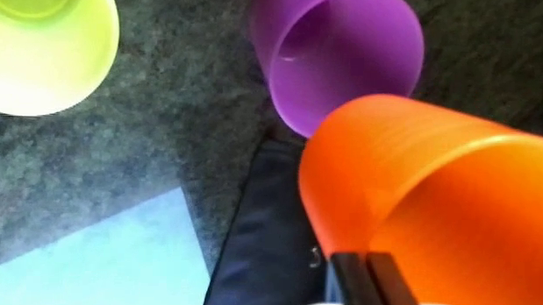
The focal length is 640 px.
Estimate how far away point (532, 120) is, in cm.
45.2
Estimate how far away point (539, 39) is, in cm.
41.8
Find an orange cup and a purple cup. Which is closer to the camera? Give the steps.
Orange cup: at (519, 195), depth ≈ 20.9 cm
Purple cup: at (336, 32), depth ≈ 36.2 cm
Comparison: 20.9 < 36.2
Answer: orange cup
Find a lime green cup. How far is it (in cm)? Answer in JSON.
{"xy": [16, 15], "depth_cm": 33.1}
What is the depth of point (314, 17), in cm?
36.4
